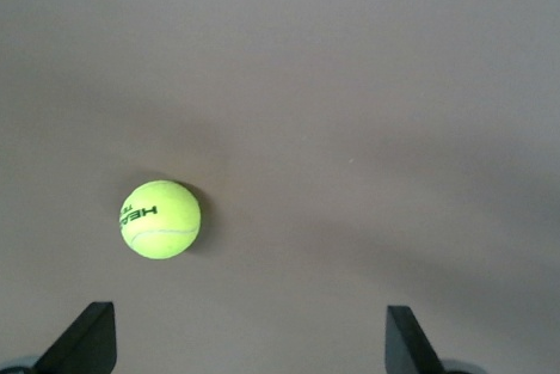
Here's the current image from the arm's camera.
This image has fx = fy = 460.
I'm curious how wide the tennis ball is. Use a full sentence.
Edge to edge, the tennis ball spans 6.6 cm.
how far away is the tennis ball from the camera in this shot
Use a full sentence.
The estimated depth of the tennis ball from the camera is 37.2 cm.
